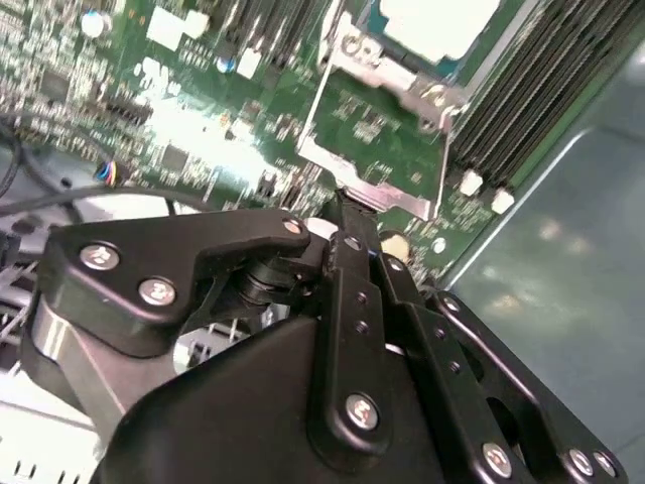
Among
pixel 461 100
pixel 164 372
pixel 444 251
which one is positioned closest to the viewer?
pixel 164 372

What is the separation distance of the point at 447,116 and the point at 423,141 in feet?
0.05

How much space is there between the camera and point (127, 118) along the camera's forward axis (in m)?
0.18

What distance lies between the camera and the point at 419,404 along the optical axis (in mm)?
80

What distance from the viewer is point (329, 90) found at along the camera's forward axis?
0.18 metres

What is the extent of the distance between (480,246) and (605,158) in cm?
7.2

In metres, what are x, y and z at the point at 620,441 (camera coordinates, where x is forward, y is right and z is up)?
(0.123, 0.093, -0.062)

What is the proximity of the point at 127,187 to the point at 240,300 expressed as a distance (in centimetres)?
12.0

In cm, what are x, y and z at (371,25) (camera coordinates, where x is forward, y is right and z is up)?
(16.5, 2.1, 8.9)

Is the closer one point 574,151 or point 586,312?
point 586,312

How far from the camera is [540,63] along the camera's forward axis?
0.586ft

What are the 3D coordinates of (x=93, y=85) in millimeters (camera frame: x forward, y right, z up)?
(176, -101, 69)

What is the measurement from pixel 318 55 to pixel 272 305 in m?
0.12

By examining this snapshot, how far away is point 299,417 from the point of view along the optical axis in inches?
2.52

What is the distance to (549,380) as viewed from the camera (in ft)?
0.50

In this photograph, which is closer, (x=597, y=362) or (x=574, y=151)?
(x=597, y=362)

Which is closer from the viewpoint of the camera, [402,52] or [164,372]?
[164,372]

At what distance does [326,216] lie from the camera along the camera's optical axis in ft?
0.52

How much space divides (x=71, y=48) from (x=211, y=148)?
7.0 cm

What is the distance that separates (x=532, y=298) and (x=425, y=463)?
133 mm

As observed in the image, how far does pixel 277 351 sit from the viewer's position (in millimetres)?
75

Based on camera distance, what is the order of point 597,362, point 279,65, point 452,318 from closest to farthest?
1. point 452,318
2. point 597,362
3. point 279,65

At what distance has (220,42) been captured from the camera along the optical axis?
15.6 centimetres
